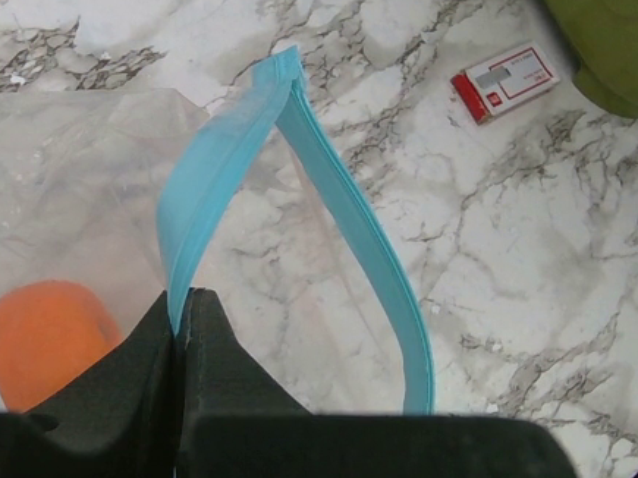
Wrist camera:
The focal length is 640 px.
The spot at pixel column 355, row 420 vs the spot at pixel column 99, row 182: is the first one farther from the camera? Nope.
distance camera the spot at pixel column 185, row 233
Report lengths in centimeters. 12 cm.
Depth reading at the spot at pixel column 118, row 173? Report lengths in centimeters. 36 cm.
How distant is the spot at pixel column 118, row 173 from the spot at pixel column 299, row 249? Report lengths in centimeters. 12 cm.
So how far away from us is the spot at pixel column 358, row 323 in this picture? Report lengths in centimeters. 39 cm.
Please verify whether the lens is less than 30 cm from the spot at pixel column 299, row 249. Nope.
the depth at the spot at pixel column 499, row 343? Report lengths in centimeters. 42 cm.
